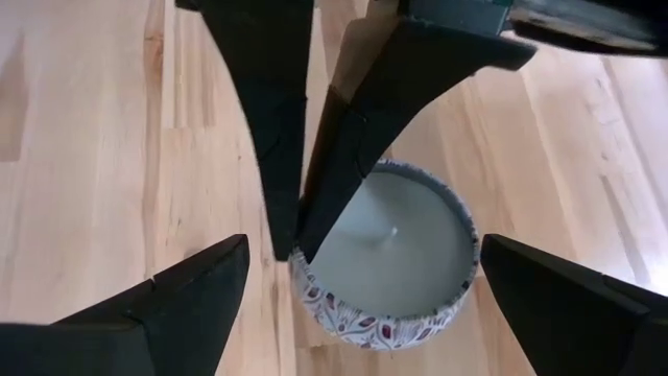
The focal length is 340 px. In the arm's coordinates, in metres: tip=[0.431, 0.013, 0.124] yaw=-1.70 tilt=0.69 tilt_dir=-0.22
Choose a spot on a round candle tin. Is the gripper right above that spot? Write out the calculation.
Round candle tin: at (391, 256)
Going straight down, the gripper lands at: (373, 246)
Error right in the picture: about 0.004 m
Error up in the picture: about -0.003 m
Picture right, in the arm's axes = (cos(yaw), sin(yaw)) = (cos(-1.70), sin(-1.70)) = (-0.129, -0.992)
Picture up, in the arm's axes = (-sin(yaw), cos(yaw)) = (0.992, -0.129)
Move = error right * picture right + error up * picture up = 0.004 * (-0.129, -0.992) + (-0.003) * (0.992, -0.129) = (-0.003, -0.004) m
Goal = tip + move = (0.431, 0.013) + (-0.003, -0.004) = (0.428, 0.009) m
Length of the move = sqrt((-0.003)^2 + (-0.004)^2) = 0.005 m
Lined up (within 0.02 m)? 0.005 < 0.02, so yes
